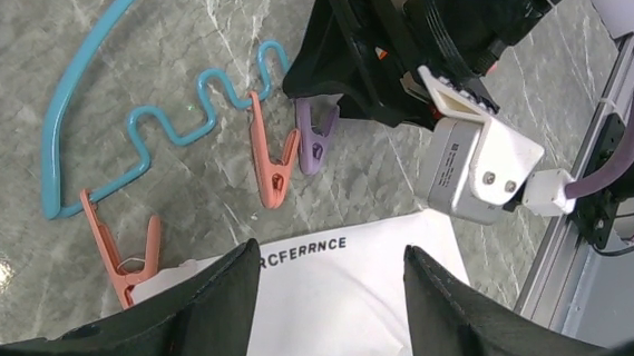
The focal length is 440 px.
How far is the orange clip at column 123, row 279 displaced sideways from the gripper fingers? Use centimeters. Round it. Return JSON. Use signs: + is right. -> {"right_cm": -12}
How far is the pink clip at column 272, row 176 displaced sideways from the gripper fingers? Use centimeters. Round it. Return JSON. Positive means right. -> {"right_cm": -5}
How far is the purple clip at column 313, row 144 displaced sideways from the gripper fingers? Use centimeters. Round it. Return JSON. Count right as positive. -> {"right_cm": -2}
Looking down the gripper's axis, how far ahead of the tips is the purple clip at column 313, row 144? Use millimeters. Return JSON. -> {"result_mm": 151}
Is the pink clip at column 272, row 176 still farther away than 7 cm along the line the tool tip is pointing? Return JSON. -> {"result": true}
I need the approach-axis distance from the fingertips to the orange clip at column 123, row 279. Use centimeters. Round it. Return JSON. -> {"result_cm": 3}
